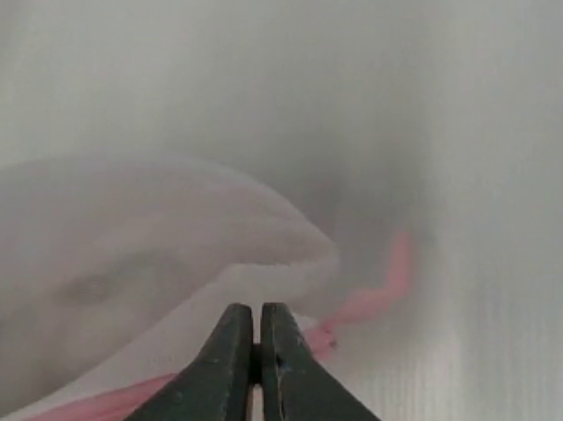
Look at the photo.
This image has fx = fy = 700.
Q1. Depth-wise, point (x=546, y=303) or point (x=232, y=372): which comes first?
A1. Point (x=232, y=372), I think.

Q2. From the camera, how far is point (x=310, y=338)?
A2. Roughly 302 mm from the viewpoint.

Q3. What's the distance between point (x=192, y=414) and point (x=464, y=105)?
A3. It's about 232 mm.

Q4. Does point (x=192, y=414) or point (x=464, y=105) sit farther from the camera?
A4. Point (x=464, y=105).

